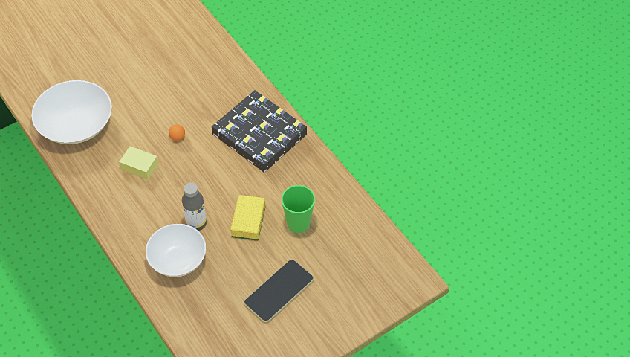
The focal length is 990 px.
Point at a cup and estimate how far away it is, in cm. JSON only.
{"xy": [298, 207], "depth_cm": 227.1}
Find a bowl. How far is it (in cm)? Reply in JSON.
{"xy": [175, 250], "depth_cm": 222.9}
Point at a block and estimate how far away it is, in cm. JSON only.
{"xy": [138, 162], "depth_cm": 233.4}
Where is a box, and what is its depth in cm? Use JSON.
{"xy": [259, 131], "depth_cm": 238.6}
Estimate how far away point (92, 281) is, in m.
3.108
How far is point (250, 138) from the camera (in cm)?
237.3
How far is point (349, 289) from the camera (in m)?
2.181
